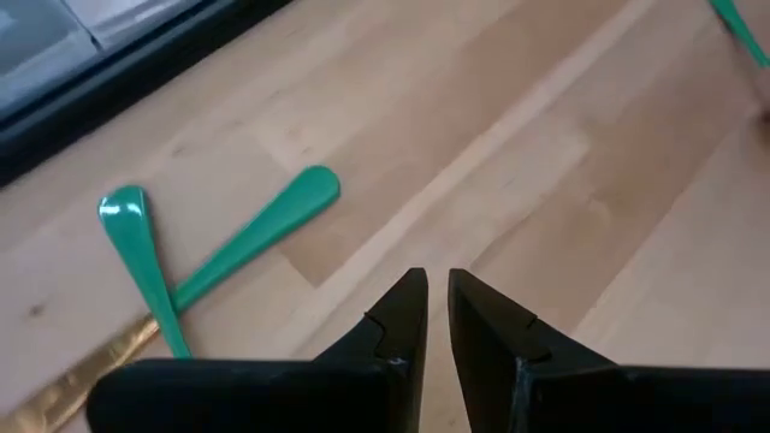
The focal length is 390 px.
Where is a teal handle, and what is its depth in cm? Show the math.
Pixel: (311, 193)
Endpoints: (184, 310), (333, 172)
Apparent size = √((333 − 184)² + (310 − 172)²) = 203 px
Actual size ≈ 9.1 cm
Distance from the camera = focal length × actual size ÷ apparent size = 390 × 9.1 ÷ 203 = 17.5 cm
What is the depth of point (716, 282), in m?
0.179
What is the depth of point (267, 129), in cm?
20.4
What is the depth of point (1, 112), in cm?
18.3
